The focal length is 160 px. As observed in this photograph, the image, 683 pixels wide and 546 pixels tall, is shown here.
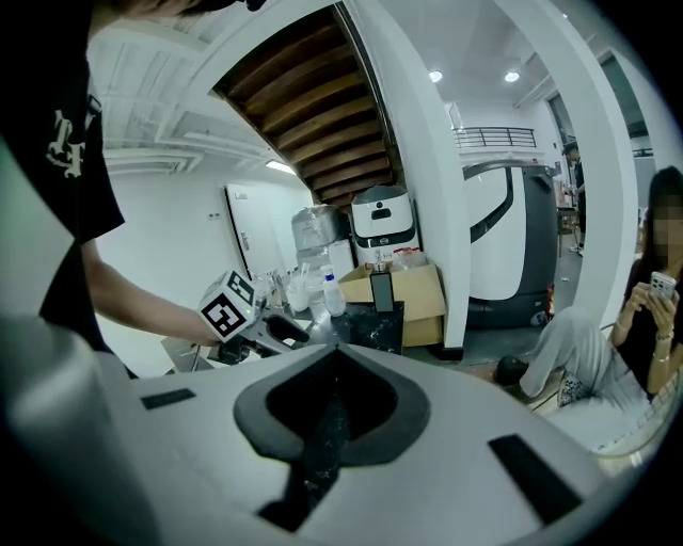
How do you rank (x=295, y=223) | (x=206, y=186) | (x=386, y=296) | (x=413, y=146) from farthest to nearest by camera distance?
(x=206, y=186) → (x=295, y=223) → (x=413, y=146) → (x=386, y=296)

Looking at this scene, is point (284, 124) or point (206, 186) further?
point (206, 186)

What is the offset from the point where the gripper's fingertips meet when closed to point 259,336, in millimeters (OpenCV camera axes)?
(-118, 49, 114)

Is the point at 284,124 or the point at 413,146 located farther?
the point at 284,124

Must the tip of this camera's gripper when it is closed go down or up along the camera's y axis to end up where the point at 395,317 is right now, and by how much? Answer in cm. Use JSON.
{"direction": "down", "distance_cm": 8.4}

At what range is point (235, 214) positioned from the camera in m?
2.310

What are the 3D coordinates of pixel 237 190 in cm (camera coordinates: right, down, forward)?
(-178.8, -136.4, 232.6)

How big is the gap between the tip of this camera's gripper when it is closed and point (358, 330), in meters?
0.344

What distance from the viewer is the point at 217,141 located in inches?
53.26

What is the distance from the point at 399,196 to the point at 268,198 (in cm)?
285.0

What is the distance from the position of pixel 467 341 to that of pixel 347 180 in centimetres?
234.8

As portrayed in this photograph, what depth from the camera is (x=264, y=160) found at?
2326mm

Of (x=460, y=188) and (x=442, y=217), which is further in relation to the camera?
(x=442, y=217)

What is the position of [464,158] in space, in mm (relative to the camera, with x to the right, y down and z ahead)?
(4051, -3678, 3918)

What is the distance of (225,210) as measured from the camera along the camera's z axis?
2205 mm

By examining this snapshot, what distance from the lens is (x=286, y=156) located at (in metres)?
1.696

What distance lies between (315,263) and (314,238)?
260 millimetres

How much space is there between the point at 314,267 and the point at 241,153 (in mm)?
2018

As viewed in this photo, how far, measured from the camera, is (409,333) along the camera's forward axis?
82.6cm

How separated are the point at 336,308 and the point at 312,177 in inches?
87.46

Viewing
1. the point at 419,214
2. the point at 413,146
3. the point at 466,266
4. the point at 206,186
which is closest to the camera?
the point at 466,266

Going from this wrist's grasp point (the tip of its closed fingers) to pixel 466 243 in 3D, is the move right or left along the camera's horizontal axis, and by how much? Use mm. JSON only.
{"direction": "right", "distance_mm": 522}

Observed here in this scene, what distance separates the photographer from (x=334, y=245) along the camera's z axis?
1209 millimetres

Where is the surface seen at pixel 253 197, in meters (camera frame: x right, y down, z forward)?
(-1.659, -1.354, 2.671)

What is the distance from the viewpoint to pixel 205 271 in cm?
188.6

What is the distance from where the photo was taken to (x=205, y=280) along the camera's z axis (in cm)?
187.0

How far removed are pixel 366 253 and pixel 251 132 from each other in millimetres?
2187
